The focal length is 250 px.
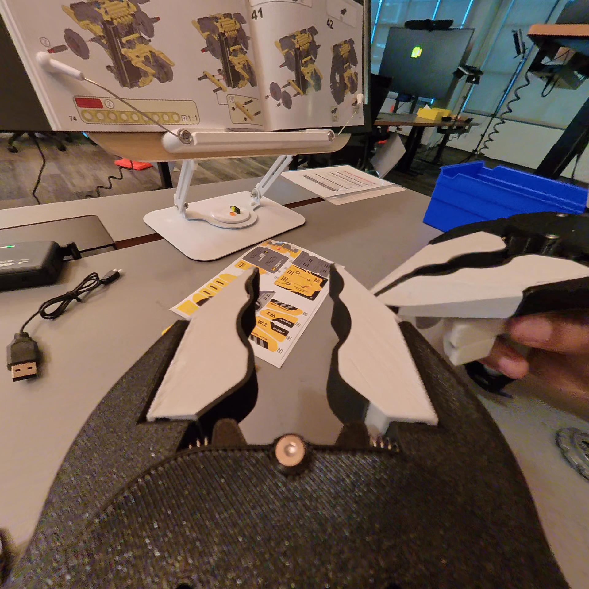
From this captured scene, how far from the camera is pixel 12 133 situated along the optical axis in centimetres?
275.0

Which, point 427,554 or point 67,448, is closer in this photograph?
point 427,554

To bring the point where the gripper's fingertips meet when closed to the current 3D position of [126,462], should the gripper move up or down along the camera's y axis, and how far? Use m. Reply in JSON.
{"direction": "down", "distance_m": 0.051}

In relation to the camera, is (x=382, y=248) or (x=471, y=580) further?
(x=382, y=248)

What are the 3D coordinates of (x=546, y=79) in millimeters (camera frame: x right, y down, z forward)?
(1401, -1198, 1376)

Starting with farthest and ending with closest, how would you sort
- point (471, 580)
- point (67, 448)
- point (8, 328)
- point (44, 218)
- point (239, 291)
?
point (44, 218)
point (8, 328)
point (67, 448)
point (239, 291)
point (471, 580)

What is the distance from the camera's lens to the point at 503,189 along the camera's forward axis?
0.388 meters

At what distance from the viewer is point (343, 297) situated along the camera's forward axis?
107mm

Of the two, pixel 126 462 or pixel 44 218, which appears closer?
pixel 126 462

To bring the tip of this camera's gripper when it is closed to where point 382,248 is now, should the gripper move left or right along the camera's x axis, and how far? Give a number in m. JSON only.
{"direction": "right", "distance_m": 0.144}

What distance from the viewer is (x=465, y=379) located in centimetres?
23.3

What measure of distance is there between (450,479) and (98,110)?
0.294 m

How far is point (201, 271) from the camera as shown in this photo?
0.306 m

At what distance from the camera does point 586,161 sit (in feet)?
11.476

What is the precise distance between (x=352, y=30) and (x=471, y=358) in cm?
40.7

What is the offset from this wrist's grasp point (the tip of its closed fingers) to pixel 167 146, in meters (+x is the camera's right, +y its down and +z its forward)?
(-0.116, -0.120, 0.072)

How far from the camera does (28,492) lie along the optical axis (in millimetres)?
139

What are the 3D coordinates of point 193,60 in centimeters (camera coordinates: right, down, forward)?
(-8.8, -20.5, 21.7)

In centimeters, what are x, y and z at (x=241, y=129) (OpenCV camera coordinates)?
(-5.4, -17.0, 25.6)

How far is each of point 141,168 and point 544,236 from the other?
10.422 ft

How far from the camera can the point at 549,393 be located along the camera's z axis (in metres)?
0.233

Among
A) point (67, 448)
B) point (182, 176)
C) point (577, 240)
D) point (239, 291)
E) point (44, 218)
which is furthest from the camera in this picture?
point (44, 218)

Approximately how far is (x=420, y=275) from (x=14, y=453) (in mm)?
264

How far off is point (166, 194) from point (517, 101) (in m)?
7.234

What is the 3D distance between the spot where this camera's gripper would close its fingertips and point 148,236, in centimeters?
29.6

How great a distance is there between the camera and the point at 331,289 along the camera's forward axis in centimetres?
13.2

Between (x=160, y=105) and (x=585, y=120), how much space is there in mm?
1764
